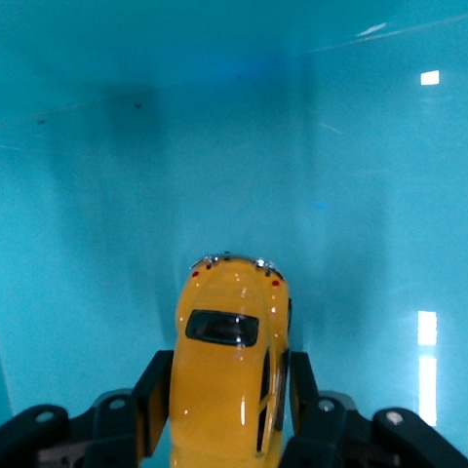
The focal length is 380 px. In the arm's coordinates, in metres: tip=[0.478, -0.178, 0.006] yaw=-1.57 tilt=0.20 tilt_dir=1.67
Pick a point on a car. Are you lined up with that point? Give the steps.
Car: pixel (229, 341)
Going straight down, the gripper lands at: (233, 372)
Gap right in the image ~ 0.005 m
Gap up in the image ~ 0.024 m
Image right, in the arm's axes = (cos(yaw), sin(yaw)) = (cos(-1.57), sin(-1.57)) = (0.001, -1.000)
Image up, in the arm's axes = (-sin(yaw), cos(yaw)) = (1.000, 0.001)
Move = gap right * image right + gap up * image up = 0.005 * (0.001, -1.000) + 0.024 * (1.000, 0.001) = (0.024, -0.005) m
Target = tip + move = (0.478, -0.178) + (0.024, -0.005) = (0.502, -0.183) m
Length of the move = sqrt(0.024**2 + (-0.005)**2) = 0.025 m
Lined up (within 0.02 m)? 0.025 >= 0.02, so no
